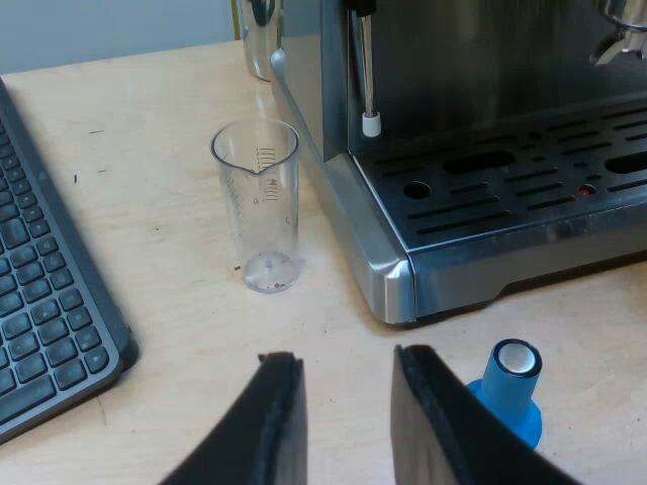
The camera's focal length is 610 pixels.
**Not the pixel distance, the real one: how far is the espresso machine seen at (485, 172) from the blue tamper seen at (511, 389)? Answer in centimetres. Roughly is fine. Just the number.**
18

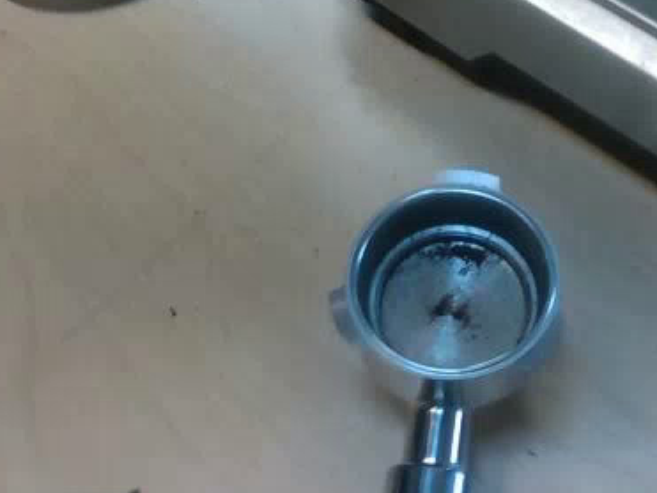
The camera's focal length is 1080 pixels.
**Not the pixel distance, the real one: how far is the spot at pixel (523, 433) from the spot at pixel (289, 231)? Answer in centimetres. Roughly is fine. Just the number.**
11

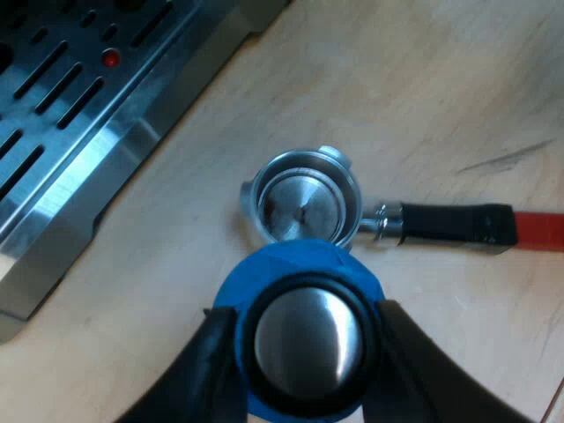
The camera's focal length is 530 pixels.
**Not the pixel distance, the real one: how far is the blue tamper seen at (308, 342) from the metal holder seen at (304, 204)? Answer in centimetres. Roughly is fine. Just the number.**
21

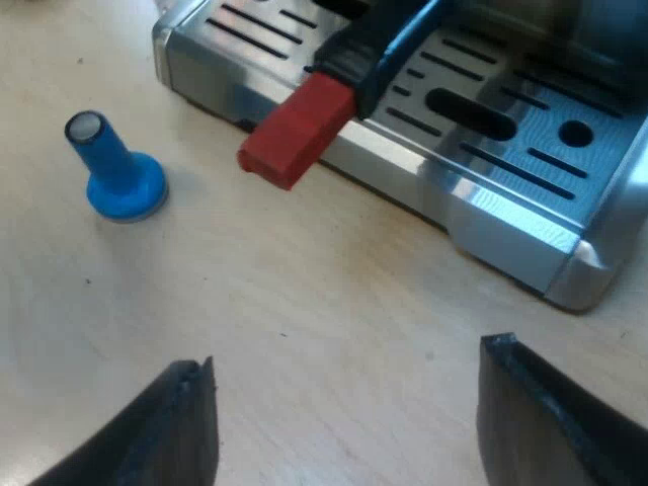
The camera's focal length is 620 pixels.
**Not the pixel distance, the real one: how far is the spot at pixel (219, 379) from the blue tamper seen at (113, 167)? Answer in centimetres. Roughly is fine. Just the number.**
14

